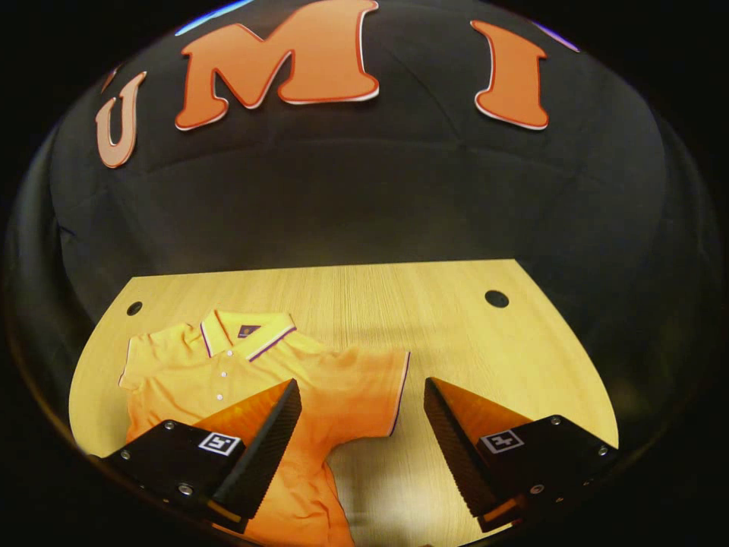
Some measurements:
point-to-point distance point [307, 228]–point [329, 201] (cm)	8.2
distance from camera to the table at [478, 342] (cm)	34.6
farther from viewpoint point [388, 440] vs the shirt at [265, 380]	shirt at [265, 380]
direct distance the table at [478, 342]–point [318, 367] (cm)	25.2
